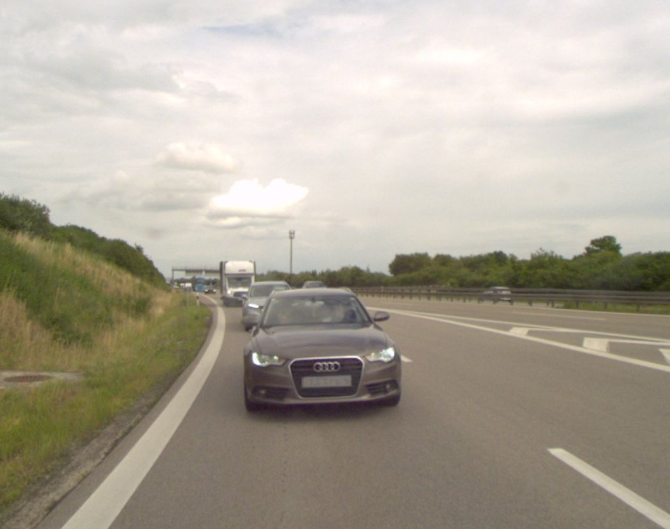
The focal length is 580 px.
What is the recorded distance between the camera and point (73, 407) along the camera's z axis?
7.91m

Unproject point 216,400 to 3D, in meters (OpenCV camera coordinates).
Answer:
(-1.75, 1.99, 8.18)

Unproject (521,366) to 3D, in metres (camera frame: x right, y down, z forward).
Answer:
(3.43, 1.93, 10.87)

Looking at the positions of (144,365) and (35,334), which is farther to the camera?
(35,334)

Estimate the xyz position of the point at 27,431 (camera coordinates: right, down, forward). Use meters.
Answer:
(-3.65, 1.97, 6.50)

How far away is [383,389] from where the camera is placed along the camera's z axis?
6.36 m

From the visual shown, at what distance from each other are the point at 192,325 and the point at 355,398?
17035 mm

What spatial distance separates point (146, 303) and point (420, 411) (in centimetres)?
2341

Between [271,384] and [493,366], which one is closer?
[271,384]

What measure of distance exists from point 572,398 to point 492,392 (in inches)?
41.8

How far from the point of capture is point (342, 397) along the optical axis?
632 cm

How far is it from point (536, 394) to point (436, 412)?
1.86m

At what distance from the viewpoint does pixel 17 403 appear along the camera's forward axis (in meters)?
8.18

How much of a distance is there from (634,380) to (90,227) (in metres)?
79.7

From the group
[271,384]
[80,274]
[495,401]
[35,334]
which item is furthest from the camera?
[80,274]

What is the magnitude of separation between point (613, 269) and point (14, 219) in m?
55.7

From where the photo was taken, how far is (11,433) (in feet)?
20.6

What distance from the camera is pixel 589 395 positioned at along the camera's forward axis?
26.9ft

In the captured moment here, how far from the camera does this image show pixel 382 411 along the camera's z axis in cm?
681

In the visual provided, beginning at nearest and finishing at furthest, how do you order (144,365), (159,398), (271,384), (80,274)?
(271,384) < (159,398) < (144,365) < (80,274)

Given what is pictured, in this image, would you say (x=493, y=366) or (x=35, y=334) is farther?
(x=35, y=334)

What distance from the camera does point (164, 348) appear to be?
13.8 m

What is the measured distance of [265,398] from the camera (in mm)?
6207
